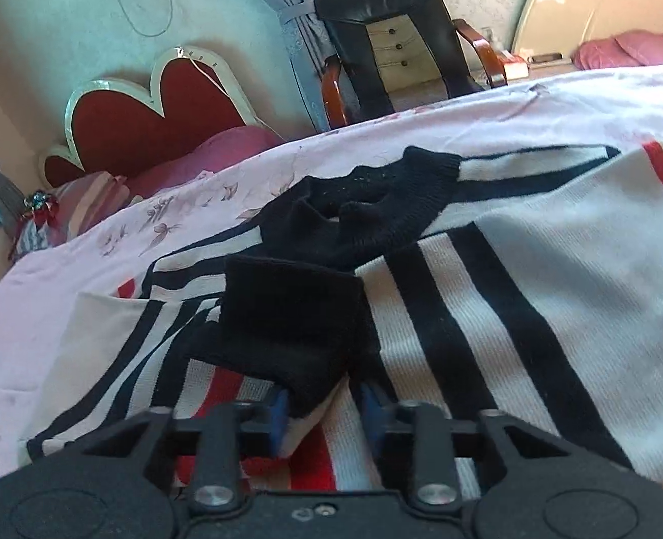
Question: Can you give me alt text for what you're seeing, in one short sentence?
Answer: A robot gripper reaches toward a striped sweater lying on a bed in a bedroom.

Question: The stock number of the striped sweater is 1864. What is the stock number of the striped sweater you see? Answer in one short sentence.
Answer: The striped sweater's stock number is 1864.

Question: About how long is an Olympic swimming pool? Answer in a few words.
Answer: 50 metres long

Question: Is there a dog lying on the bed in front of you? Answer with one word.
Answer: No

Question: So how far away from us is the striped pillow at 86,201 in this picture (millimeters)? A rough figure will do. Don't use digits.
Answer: one thousand four hundred fifty-five millimetres

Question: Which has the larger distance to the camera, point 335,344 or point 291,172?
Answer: point 291,172

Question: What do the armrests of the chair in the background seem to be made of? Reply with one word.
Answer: Wood

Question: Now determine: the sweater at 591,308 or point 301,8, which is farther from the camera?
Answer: point 301,8

